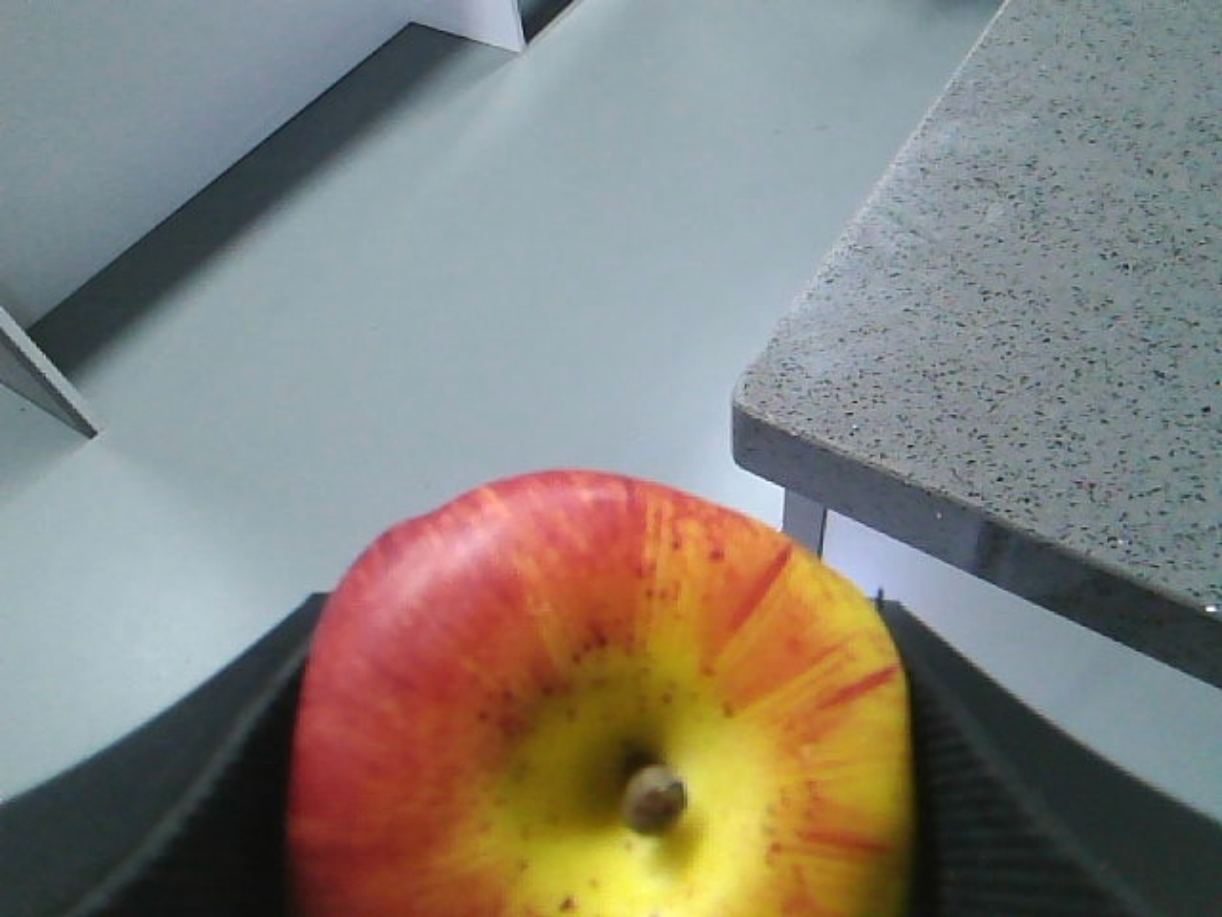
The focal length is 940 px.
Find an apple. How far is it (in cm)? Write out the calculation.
Location: (592, 698)
Edge pixels: (302, 694), (905, 694)
Size in the image = 905 − 302 = 603 px
Actual size ≈ 5.9 cm
Distance = focal length × actual size / size in the image = 940 × 5.9 / 603 = 9.2 cm
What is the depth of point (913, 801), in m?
0.091
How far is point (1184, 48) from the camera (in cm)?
45.6
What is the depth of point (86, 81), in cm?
151.5
